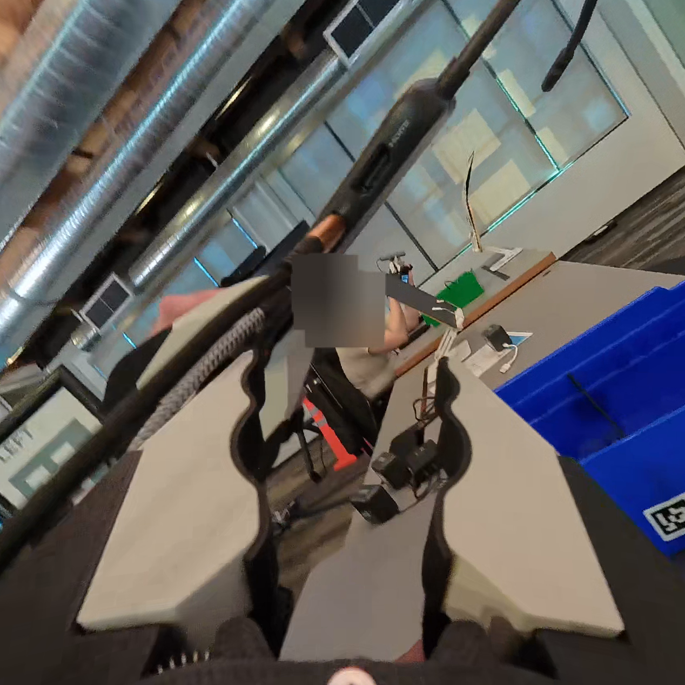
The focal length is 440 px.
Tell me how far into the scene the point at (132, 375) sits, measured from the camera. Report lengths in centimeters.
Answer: Approx. 21.3 cm
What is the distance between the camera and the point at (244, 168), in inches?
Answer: Approx. 178.7 in
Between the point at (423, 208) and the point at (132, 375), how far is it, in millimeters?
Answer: Approx. 5051 mm
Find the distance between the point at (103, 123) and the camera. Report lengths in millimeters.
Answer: Approx. 3431 mm
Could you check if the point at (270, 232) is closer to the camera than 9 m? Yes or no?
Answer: Yes
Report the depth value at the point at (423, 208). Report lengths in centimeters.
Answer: Approx. 496.2 cm
